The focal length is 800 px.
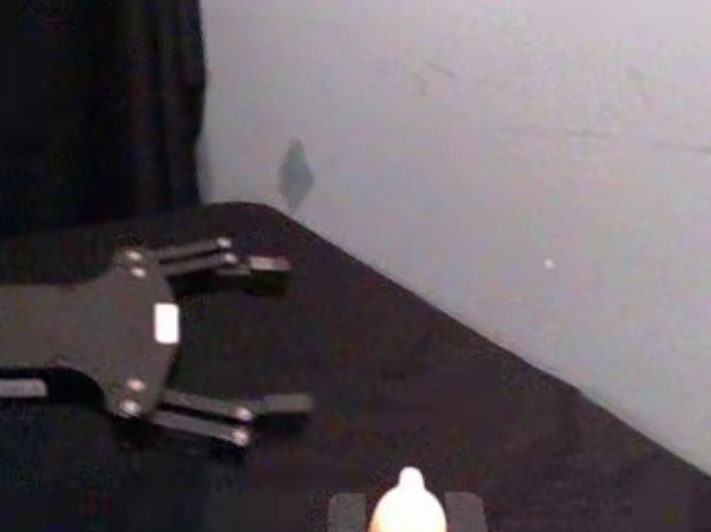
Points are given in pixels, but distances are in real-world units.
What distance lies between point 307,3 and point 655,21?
0.364m

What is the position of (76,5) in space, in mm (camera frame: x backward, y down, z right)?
(-871, -284, -304)

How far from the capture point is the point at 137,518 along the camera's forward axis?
40.9 centimetres

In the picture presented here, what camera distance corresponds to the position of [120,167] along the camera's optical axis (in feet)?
3.093

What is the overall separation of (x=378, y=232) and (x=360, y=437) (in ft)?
0.841

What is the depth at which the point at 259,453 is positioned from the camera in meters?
0.461

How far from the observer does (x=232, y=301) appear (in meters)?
0.646

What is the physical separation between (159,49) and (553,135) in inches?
21.39

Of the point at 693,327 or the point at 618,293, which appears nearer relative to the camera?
the point at 693,327

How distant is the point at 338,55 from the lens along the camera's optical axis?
2.258 ft

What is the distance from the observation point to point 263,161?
0.852 m

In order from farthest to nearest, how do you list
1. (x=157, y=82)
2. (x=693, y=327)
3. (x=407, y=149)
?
(x=157, y=82), (x=407, y=149), (x=693, y=327)

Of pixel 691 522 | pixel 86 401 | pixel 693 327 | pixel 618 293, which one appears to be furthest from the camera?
pixel 618 293

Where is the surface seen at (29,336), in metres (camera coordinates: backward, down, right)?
(-0.312, 0.027, -0.127)

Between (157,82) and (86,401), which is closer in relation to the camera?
(86,401)

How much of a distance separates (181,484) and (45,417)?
0.112 m

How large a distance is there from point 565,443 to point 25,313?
1.013 feet

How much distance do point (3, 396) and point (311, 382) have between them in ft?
0.807

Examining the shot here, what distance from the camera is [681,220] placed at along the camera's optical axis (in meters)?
0.439

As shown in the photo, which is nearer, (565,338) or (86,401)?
(86,401)

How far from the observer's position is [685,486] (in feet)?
1.432

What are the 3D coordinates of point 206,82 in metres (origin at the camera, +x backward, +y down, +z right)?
(-0.926, -0.212, -0.172)

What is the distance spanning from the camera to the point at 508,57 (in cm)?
52.1
